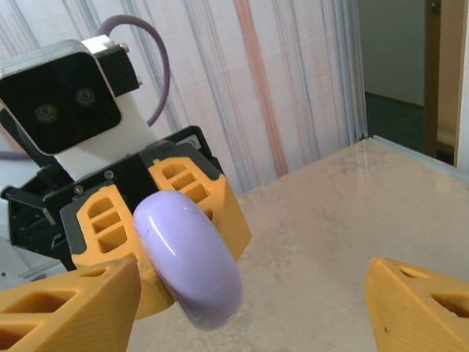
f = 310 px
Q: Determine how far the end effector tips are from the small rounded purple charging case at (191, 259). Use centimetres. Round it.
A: 2
